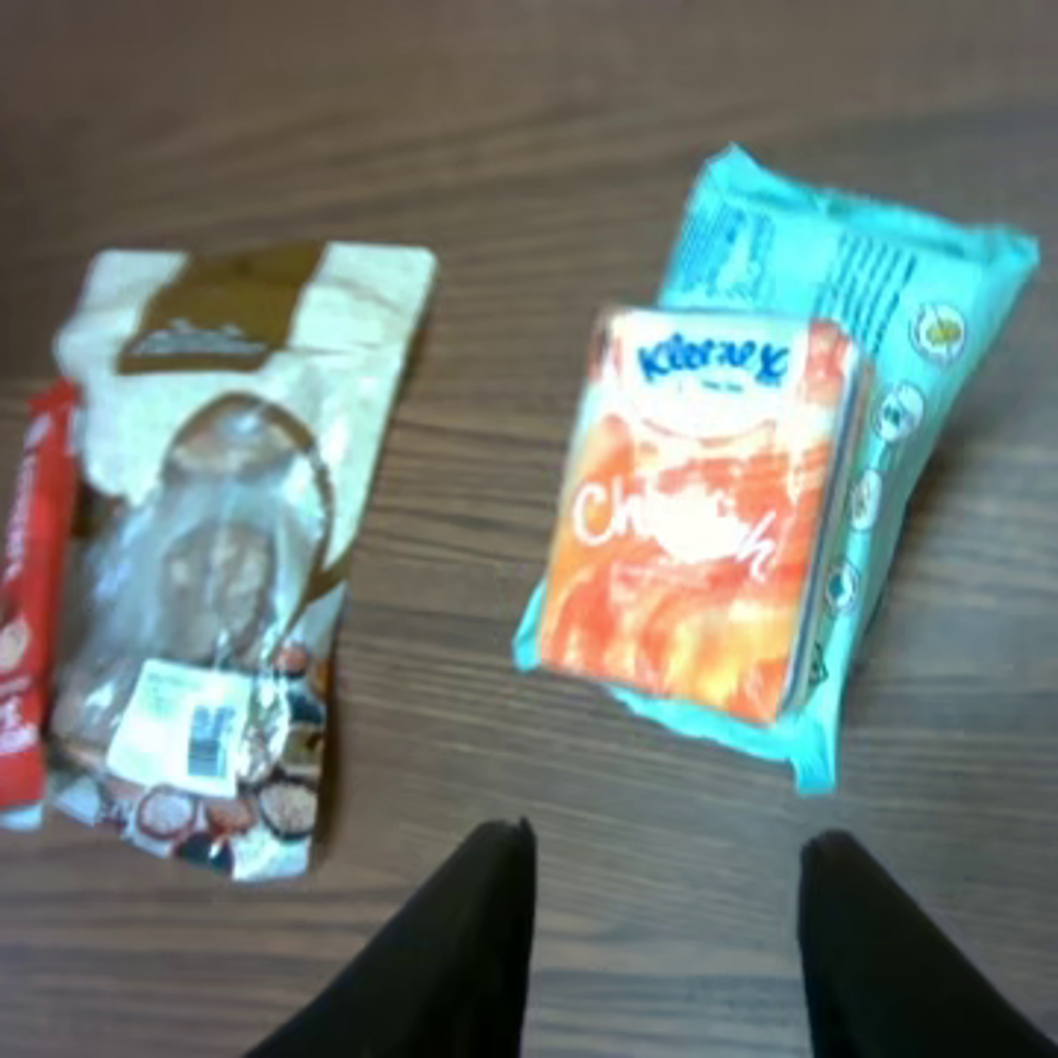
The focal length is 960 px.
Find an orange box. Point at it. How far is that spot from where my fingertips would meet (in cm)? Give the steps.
Where the fingertips would meet: at (671, 875), depth ≈ 9.5 cm
Orange box: at (718, 415), depth ≈ 18.1 cm
Forward = object depth − fingertip depth = 18.1 − 9.5 = 8.6 cm
Right of the fingertips ≈ 0.9 cm
Down from the fingertips ≈ -5.6 cm
Distance = √(forward² + right² + down²) = √(8.6² + 0.9² + (-5.6)²) = 10.3 cm
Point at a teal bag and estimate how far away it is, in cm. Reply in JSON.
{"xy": [789, 248], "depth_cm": 20.6}
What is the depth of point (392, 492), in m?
0.344
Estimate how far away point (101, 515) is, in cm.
35.1
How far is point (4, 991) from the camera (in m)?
0.349
